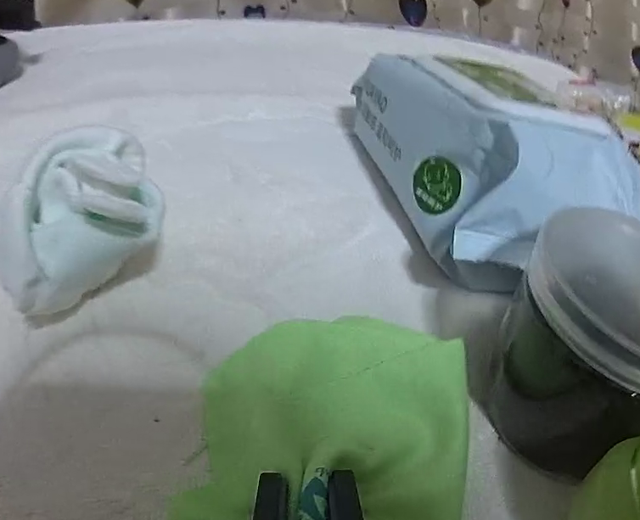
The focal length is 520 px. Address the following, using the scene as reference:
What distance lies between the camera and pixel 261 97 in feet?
1.08

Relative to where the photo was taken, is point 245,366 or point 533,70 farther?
point 533,70

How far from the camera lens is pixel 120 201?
15.5cm

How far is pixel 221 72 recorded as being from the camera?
360mm

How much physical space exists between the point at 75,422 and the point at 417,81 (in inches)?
7.70

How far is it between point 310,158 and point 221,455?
0.17m

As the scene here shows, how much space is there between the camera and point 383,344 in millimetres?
157

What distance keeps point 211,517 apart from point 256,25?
18.03 inches

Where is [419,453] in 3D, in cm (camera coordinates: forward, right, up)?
(13.6, 2.8, -5.3)

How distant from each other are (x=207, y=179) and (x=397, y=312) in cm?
11.5

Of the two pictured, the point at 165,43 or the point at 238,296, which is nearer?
the point at 238,296

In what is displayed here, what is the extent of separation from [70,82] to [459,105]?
286 millimetres

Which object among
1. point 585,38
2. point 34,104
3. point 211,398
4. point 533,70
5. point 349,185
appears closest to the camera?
point 211,398

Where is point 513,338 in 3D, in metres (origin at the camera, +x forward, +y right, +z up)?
(0.148, 0.058, -0.022)

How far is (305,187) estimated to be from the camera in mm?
248

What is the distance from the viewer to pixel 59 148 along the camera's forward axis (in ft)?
0.52

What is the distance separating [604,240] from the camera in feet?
0.47

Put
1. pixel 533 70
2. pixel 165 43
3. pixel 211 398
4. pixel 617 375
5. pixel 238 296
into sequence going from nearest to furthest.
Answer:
pixel 617 375 → pixel 211 398 → pixel 238 296 → pixel 165 43 → pixel 533 70

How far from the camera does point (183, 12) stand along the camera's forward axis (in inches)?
23.14

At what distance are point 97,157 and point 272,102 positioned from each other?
0.18 m

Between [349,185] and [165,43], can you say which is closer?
[349,185]

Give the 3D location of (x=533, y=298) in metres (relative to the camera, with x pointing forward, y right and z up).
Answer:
(0.134, 0.058, -0.009)

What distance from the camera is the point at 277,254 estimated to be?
8.17 inches
